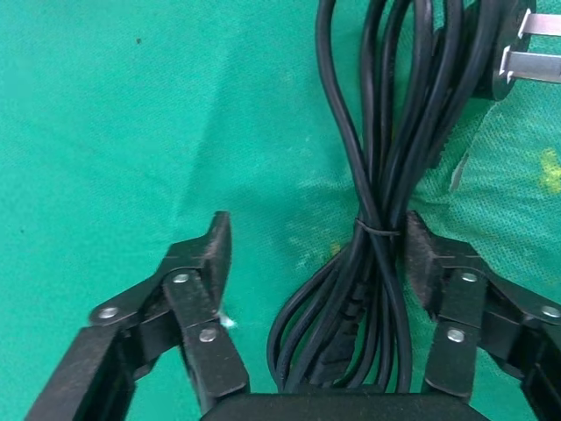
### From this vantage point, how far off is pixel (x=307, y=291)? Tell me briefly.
Estimated at 17.1 centimeters.

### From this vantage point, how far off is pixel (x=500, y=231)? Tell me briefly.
Estimated at 15.8 centimeters.

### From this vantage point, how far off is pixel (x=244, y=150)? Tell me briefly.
Estimated at 18.4 centimeters.

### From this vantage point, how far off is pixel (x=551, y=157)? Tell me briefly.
Estimated at 15.1 centimeters.

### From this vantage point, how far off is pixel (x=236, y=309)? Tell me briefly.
Estimated at 19.6 centimeters.

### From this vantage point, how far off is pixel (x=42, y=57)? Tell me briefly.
Estimated at 20.1 centimeters.

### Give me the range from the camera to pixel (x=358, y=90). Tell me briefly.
16.7 centimeters or so.

